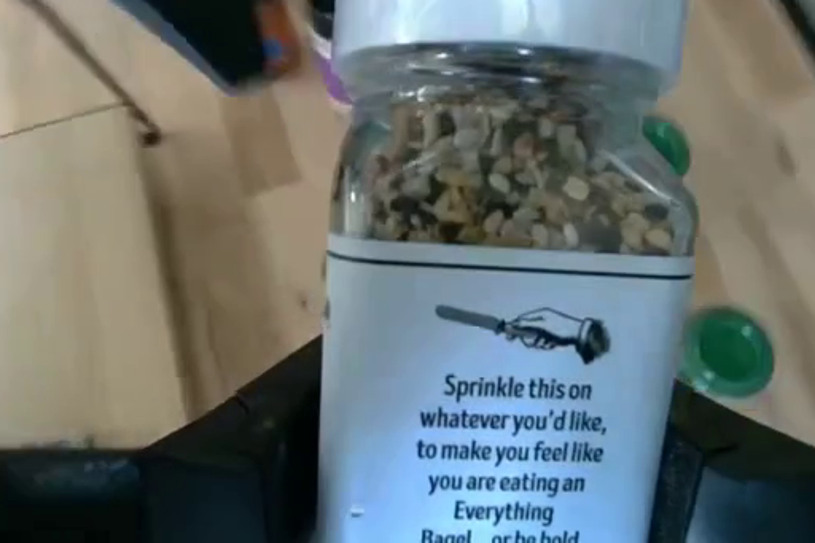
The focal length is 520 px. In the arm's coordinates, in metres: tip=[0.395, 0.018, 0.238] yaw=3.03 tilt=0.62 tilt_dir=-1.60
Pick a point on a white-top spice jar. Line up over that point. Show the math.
White-top spice jar: pixel (510, 258)
Going straight down, the gripper lands at: (441, 350)
Error right in the picture ≈ 0.007 m
Error up in the picture ≈ 0.004 m
Picture right, in the arm's axes = (cos(yaw), sin(yaw)) = (cos(3.03), sin(3.03)) = (-0.994, 0.111)
Picture up, in the arm's axes = (-sin(yaw), cos(yaw)) = (-0.111, -0.994)
Move = error right · picture right + error up · picture up = 0.007 · (-0.994, 0.111) + 0.004 · (-0.111, -0.994) = (-0.007, -0.003) m
Target = tip + move = (0.395, 0.018) + (-0.007, -0.003) = (0.388, 0.015) m
Length of the move = √((-0.007)² + (-0.003)²) = 0.008 m
Lined up before moving (within 0.02 m)? 0.008 < 0.02, so yes
